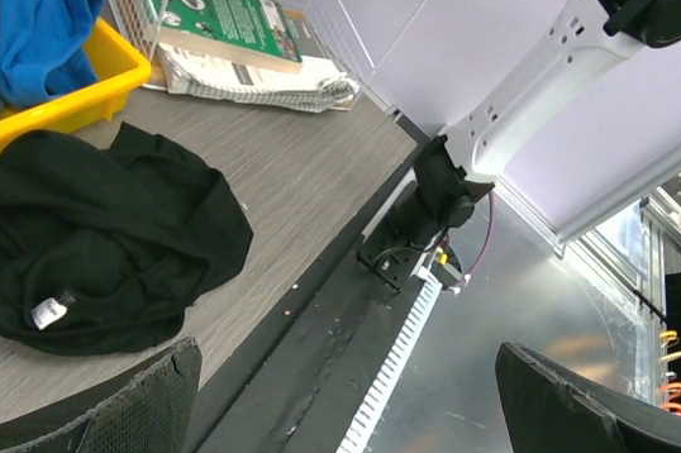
- If you stood in front of the camera looking at it, would the black cloth located at (125, 230) be on your left?
- No.
- Relative to the black cloth located at (125, 230), is steering to the left a move toward or away from it?
- Toward.
